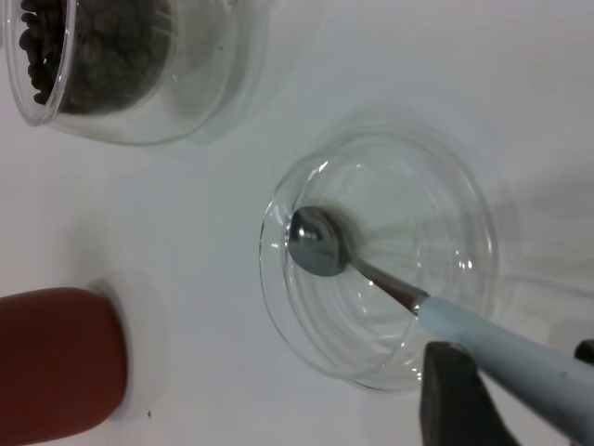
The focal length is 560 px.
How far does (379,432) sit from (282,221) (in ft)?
0.303

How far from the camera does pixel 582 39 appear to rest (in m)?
0.147

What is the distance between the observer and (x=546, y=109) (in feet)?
0.508

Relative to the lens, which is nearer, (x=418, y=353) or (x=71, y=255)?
(x=418, y=353)

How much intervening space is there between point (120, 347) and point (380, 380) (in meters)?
0.207

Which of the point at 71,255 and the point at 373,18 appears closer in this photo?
the point at 373,18

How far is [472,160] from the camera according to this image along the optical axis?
172 mm

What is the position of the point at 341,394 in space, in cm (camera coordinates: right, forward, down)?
(1.9, 22.0, 6.5)

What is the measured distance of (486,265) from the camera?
0.560ft

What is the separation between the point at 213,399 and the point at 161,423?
0.063 metres

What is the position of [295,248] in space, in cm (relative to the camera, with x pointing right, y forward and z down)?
(0.1, 22.4, 0.8)

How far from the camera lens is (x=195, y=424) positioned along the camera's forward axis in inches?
11.98

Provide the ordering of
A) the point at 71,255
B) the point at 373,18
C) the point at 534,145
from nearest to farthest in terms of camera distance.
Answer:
the point at 534,145, the point at 373,18, the point at 71,255

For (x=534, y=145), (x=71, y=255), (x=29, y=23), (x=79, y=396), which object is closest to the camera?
(x=534, y=145)

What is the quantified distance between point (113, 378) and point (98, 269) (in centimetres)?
8.0

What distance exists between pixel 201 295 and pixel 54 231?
0.217 meters

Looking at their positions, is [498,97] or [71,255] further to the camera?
[71,255]

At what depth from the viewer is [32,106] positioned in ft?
0.796

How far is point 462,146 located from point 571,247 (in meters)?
0.044

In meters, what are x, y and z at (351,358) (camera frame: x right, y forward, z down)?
(0.022, 0.215, 0.049)

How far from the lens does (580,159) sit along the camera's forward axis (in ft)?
0.488

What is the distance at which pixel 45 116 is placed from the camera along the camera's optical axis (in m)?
0.232

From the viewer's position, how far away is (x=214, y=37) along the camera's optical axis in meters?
0.255
